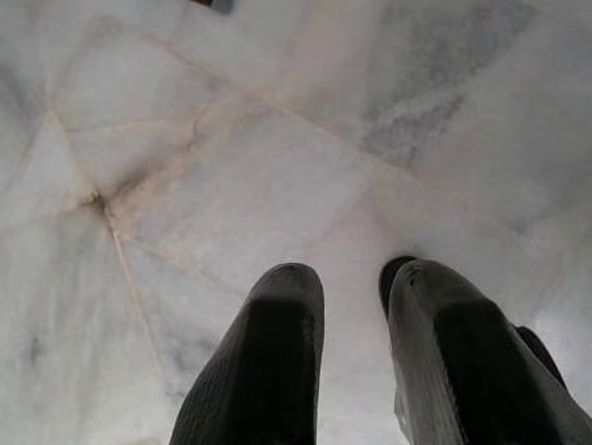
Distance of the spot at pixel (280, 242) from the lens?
Approx. 68.8 cm
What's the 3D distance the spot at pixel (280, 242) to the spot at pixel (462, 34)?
Approx. 34.4 cm
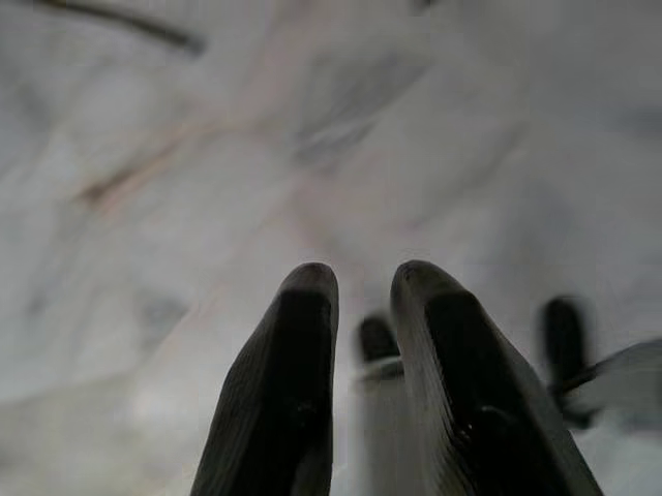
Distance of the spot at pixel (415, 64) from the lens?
Approx. 73.3 cm
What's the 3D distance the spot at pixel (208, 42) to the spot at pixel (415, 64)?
Approx. 37.0 cm
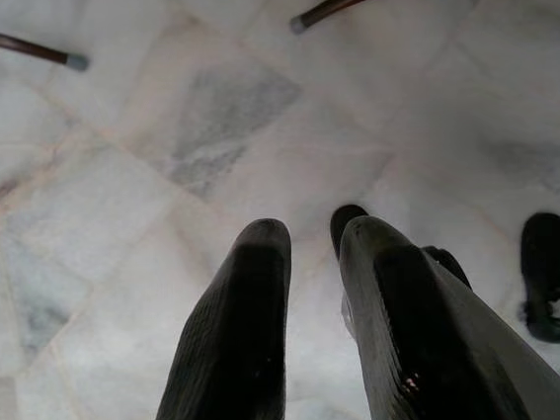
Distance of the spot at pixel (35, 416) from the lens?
Approx. 73.0 cm
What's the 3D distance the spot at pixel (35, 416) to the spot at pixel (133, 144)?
Approx. 52.0 cm
